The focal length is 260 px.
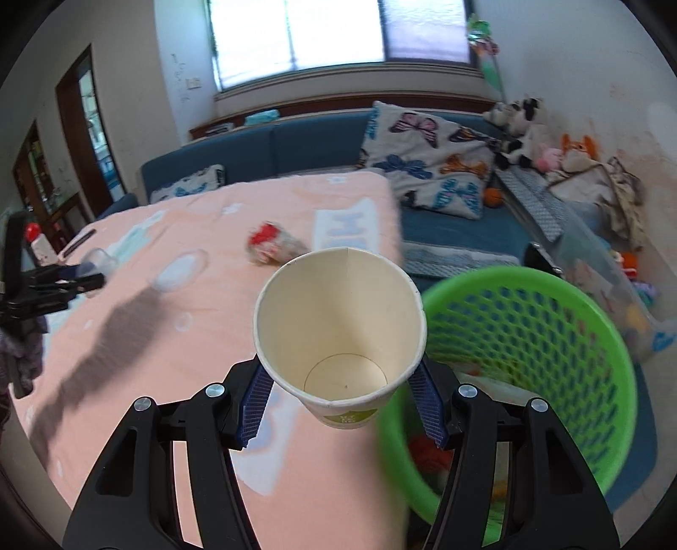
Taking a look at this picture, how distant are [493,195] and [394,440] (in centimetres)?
110.3

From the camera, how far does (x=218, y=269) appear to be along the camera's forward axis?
1.062 ft

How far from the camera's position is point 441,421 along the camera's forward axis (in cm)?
6.6

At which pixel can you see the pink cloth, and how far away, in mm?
(169, 360), 218 mm

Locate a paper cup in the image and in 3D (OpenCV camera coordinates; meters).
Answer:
(341, 334), at (0.000, 0.034, 0.141)

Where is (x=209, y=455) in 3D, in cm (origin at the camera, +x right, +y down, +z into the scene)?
(-3.2, 4.5, 4.6)

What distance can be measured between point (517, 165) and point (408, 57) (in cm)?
124.5

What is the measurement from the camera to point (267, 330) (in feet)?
0.339

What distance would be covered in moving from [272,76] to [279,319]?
7.035 ft

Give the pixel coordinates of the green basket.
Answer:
(593, 339)

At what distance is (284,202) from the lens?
452 mm

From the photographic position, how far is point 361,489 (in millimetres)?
128

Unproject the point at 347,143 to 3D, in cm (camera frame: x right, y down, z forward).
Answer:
(3.1, -60.2, 111.1)

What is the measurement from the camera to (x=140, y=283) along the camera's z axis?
0.324 m

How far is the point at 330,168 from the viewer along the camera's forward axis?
46.92 inches

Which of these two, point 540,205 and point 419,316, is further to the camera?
point 540,205

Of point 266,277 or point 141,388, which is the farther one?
point 266,277

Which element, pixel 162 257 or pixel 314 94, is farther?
pixel 314 94

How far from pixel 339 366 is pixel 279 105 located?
1629 millimetres

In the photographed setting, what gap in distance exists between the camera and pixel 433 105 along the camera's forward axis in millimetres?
1186
